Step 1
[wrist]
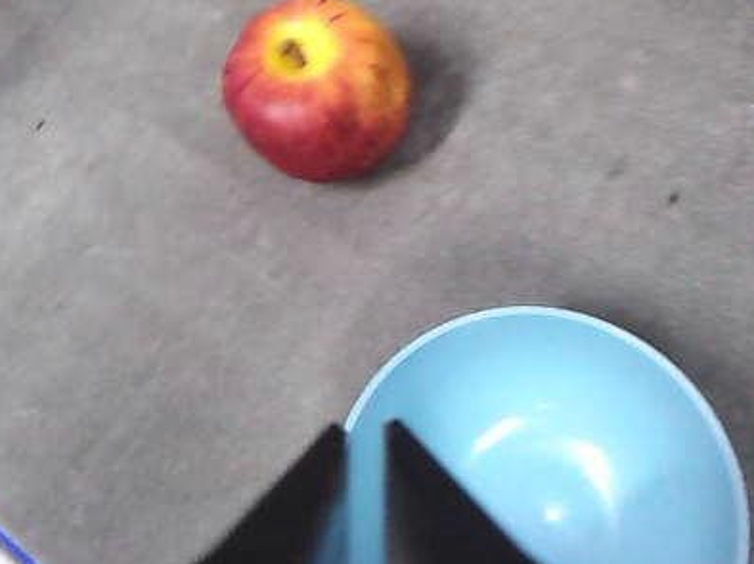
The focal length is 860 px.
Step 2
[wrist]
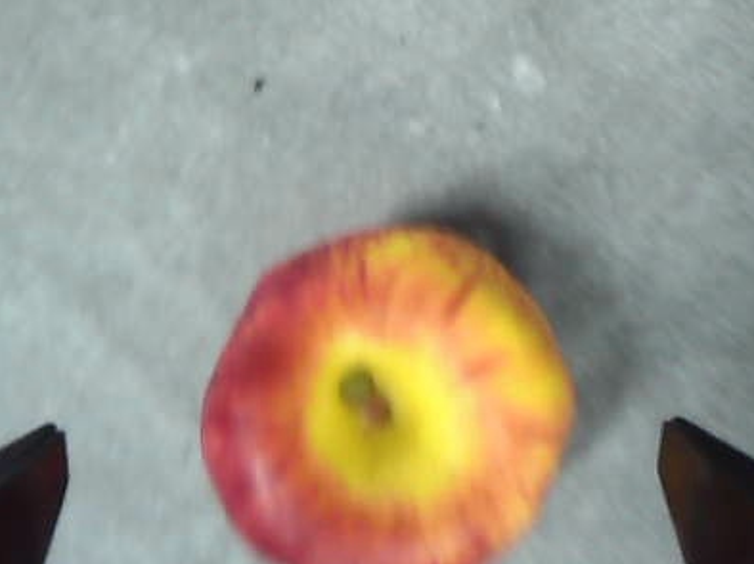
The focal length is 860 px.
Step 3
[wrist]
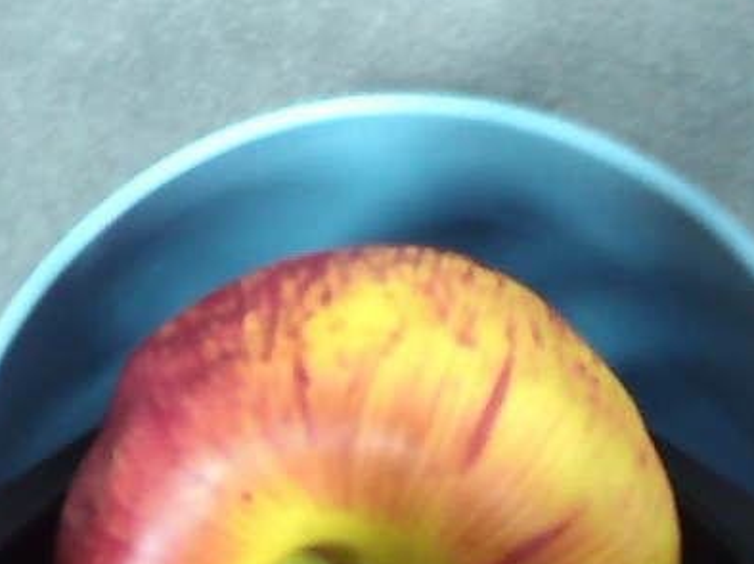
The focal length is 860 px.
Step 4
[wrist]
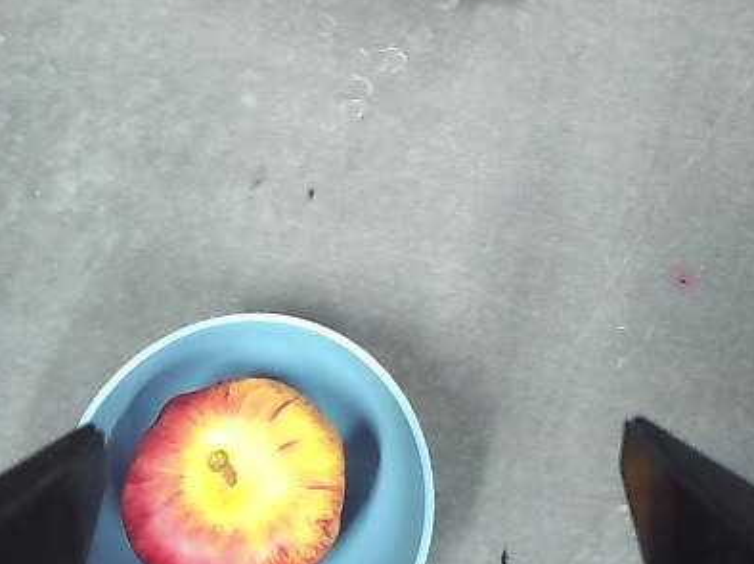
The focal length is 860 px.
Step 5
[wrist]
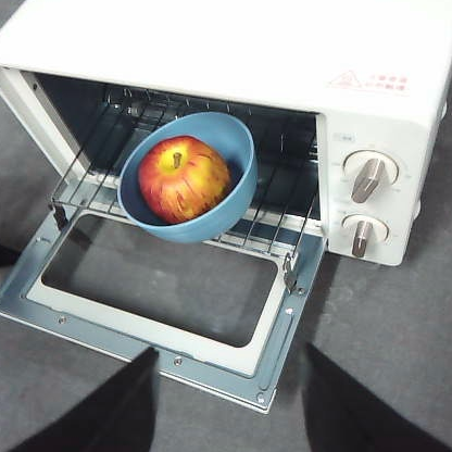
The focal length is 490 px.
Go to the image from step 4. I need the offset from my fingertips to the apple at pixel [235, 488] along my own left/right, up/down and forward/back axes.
To get to the apple at pixel [235, 488]: 1.6 inches left, 3.8 inches down and 4.6 inches forward.

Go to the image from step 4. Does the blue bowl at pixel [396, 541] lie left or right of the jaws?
It's right for the blue bowl at pixel [396, 541].

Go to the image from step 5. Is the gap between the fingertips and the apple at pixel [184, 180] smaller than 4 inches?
no

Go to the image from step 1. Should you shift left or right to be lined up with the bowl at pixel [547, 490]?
Right, as far as I can tell.

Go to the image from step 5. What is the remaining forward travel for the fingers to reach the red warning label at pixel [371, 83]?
The red warning label at pixel [371, 83]: 8.6 inches.

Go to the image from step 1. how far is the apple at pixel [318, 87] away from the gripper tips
Estimated at 8.6 inches.

